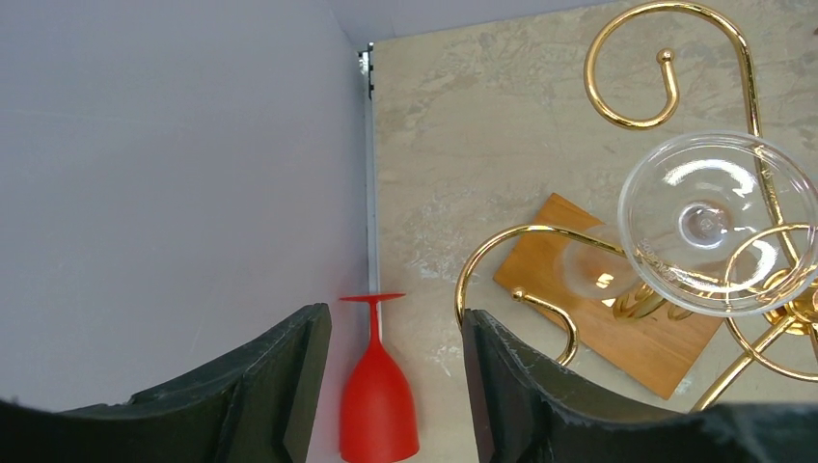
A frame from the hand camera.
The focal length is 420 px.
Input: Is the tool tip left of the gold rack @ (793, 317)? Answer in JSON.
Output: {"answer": true}
